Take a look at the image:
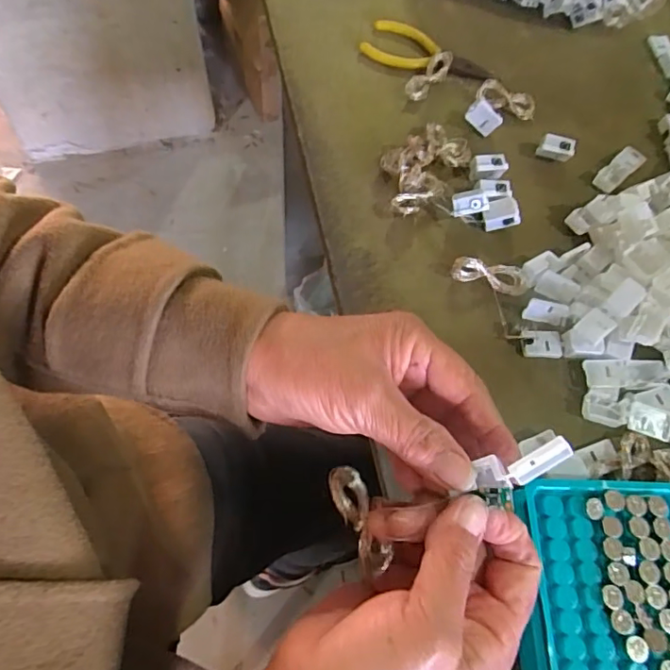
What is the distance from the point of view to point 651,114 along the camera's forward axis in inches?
18.74

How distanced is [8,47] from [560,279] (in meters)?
1.13

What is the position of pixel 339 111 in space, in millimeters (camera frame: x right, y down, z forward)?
(4, -192, 452)

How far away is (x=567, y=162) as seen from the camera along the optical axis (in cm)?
44.4

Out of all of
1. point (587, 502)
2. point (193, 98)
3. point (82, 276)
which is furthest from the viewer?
point (193, 98)

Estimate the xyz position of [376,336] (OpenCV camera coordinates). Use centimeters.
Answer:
(1.9, 0.1, 24.9)

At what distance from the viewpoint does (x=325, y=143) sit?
0.44m

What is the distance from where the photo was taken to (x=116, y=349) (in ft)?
0.83

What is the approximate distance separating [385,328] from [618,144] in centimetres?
34.3

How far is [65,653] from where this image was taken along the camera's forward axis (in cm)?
20.8

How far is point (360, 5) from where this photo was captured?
0.51m

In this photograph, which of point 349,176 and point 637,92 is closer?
point 349,176

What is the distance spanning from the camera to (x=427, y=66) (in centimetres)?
46.6

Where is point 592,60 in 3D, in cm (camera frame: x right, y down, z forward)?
(24.3, -25.9, 49.7)

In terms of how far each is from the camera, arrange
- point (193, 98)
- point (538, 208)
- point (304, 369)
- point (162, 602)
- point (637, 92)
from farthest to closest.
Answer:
point (193, 98) > point (637, 92) > point (538, 208) > point (162, 602) > point (304, 369)

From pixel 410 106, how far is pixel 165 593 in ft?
1.39

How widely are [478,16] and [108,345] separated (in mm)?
476

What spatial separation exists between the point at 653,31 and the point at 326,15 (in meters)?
0.32

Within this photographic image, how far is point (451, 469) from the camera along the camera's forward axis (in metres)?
0.23

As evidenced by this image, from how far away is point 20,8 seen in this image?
0.95 m

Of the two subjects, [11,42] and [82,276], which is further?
[11,42]

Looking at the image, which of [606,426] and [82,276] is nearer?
[82,276]

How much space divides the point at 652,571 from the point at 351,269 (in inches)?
10.22
